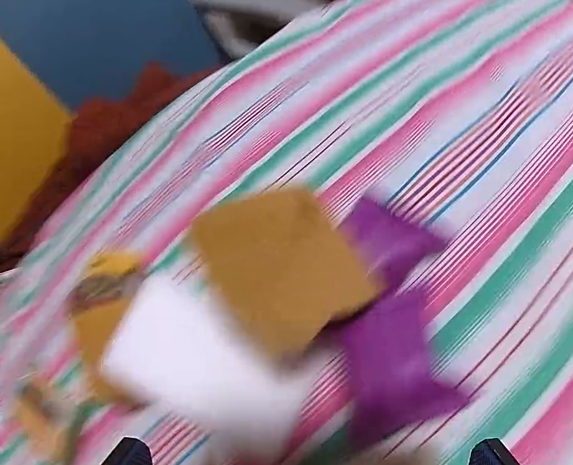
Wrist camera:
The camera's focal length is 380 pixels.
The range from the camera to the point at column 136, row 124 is 407 millimeters.
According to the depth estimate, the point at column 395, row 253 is 178 millimeters from the camera.
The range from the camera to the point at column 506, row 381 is 139 millimeters.
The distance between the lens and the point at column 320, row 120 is 293 millimeters.
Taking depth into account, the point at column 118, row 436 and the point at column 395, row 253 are 202 millimeters apart.
